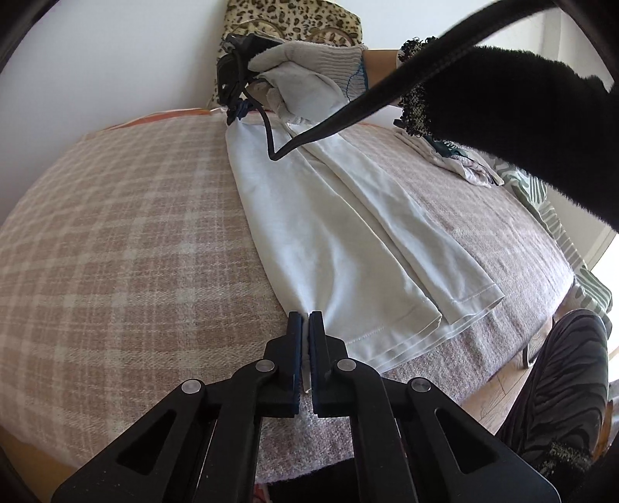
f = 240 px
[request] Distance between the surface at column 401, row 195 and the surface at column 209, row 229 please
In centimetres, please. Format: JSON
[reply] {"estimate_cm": 20.5}
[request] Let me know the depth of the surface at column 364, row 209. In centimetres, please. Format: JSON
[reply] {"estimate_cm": 22.2}
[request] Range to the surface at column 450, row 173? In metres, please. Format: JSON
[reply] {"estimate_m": 0.414}
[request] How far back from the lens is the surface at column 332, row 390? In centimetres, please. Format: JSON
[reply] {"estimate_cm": 6.8}
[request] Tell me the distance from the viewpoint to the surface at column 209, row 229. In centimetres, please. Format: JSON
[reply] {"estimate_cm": 17.3}
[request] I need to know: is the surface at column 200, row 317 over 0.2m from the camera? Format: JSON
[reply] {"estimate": false}
